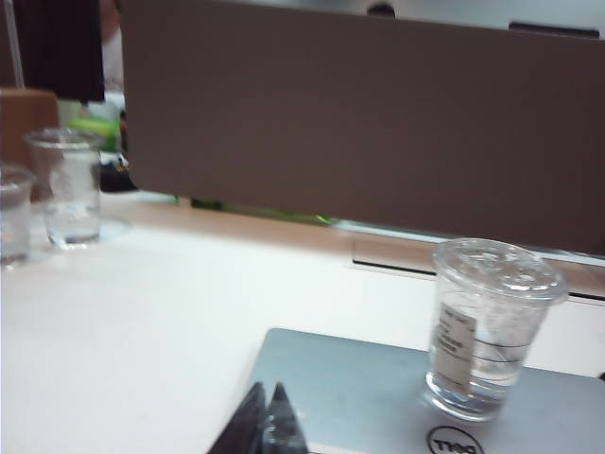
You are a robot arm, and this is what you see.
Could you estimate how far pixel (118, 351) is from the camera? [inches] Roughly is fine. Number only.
16

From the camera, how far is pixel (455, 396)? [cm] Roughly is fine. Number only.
35

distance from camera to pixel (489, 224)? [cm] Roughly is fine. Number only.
73

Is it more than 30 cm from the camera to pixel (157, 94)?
yes

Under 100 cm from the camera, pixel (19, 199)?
yes

